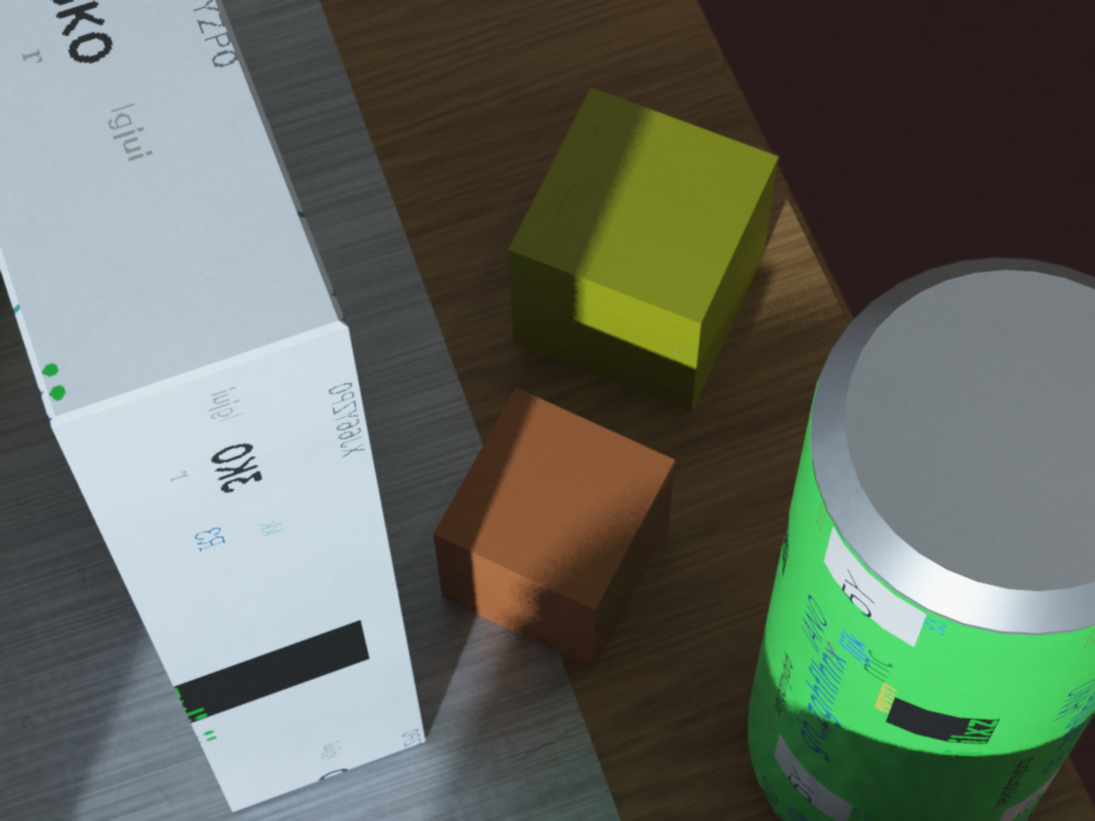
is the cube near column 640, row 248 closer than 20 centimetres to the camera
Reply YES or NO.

NO

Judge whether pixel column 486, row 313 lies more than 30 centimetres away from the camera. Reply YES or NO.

YES

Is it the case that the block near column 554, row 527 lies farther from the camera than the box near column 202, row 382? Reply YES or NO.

YES

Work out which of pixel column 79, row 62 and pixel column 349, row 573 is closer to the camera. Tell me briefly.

Pixel column 79, row 62 is in front.

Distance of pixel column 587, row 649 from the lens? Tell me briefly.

Roughly 42.9 centimetres from the viewpoint.

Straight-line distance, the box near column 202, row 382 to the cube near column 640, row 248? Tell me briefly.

It comes to 16.2 centimetres.

